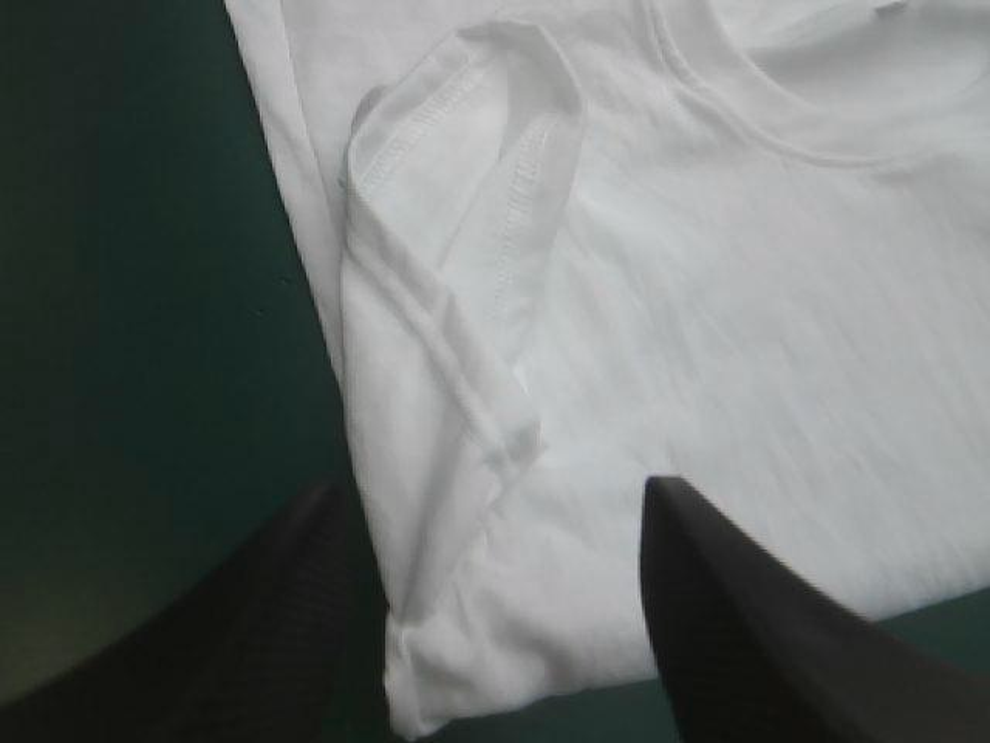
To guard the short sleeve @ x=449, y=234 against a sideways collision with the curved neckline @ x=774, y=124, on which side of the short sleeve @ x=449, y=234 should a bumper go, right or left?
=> right
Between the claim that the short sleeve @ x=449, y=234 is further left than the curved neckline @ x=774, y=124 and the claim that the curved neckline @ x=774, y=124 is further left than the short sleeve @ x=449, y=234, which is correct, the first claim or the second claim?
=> the first claim
